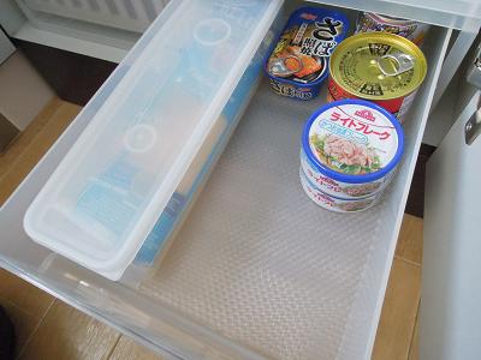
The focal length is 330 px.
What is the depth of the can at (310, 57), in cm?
35.6
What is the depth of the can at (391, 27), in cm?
34.3
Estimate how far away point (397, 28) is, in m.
0.317
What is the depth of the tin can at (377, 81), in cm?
30.8
